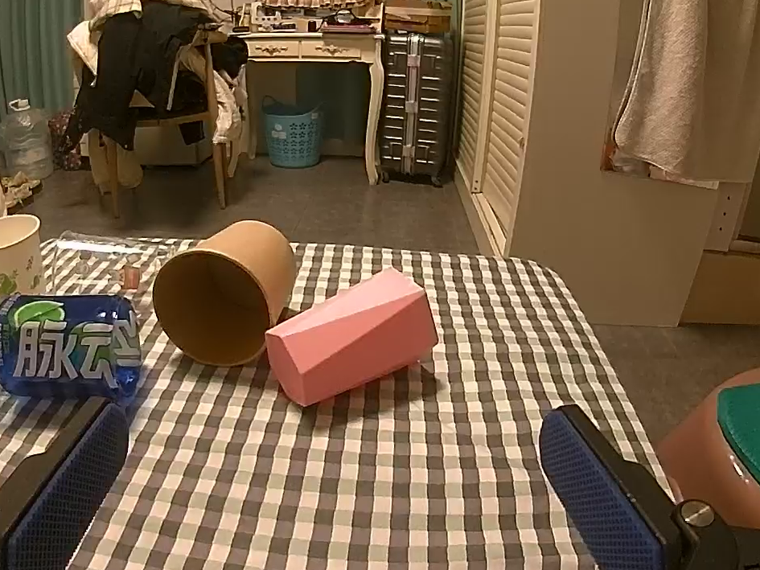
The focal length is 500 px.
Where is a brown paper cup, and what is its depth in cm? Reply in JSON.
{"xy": [223, 292], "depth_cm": 37.5}
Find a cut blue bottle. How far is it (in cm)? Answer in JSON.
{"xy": [59, 348], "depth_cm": 25.9}
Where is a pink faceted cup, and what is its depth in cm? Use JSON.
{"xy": [352, 336], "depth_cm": 28.5}
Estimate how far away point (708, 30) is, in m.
0.820
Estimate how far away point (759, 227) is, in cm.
109.3
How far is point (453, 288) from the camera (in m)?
0.427
